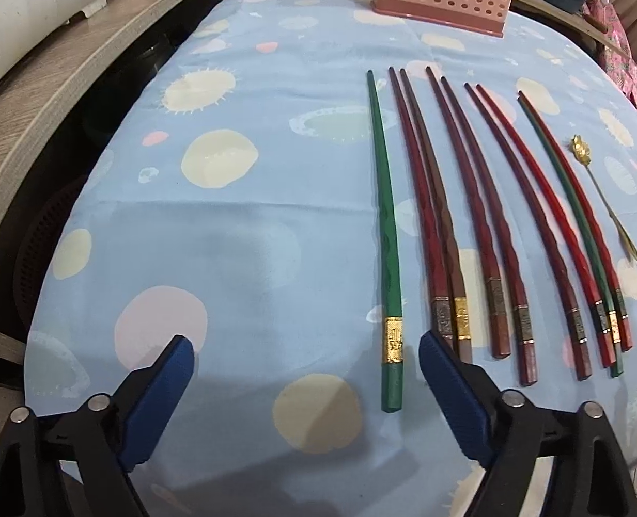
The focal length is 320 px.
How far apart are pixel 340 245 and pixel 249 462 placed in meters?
0.107

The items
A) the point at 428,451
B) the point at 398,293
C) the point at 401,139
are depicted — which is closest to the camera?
the point at 428,451

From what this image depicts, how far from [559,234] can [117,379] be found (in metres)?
0.259

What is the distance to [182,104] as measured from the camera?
8.13 inches

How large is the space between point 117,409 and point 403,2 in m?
0.444

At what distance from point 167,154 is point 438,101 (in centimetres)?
19.9

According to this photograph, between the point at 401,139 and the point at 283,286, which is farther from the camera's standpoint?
the point at 401,139

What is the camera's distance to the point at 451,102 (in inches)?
8.26

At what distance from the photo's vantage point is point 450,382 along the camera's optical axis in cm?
8.8

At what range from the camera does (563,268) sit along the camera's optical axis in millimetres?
143

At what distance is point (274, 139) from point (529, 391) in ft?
0.658

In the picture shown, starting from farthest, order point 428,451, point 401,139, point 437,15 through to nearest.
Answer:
point 437,15 → point 401,139 → point 428,451

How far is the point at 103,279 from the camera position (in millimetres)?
141

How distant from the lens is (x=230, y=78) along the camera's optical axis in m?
0.221

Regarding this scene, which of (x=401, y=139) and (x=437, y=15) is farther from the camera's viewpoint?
(x=437, y=15)

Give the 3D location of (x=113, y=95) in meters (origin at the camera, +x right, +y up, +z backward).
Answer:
(-0.345, 0.276, -0.404)

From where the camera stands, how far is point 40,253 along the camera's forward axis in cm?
35.8

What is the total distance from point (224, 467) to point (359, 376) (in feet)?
0.224

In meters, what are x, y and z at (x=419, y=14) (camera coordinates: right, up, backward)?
(0.130, 0.300, -0.293)

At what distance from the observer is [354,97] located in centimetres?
20.7

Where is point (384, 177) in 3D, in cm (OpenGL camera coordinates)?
(3.7, 4.5, -17.2)

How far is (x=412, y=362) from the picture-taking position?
0.417 ft

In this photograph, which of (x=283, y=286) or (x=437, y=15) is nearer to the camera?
(x=283, y=286)
